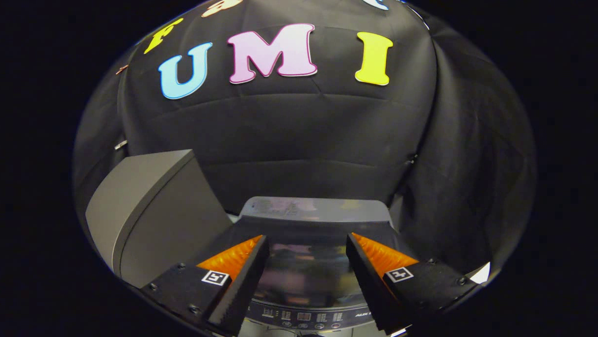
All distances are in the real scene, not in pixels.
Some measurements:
### Estimate the distance that separates the point at x=382, y=266 and the point at x=377, y=258.
0.5 in

### Estimate the distance that separates the point at x=395, y=255 and the point at x=234, y=261.
4.7 in

### Estimate the distance that separates the point at x=174, y=167 and the point at x=197, y=184.
3.3 in

### the point at x=197, y=184 vs the point at x=174, y=167, which is further away
the point at x=197, y=184

### Estimate depth: the point at x=377, y=258.
3.6 in

### The point at x=234, y=261 is how far from the camera?
3.7 in

### At what distance from the camera does the point at x=382, y=266 appear?
3.1 in

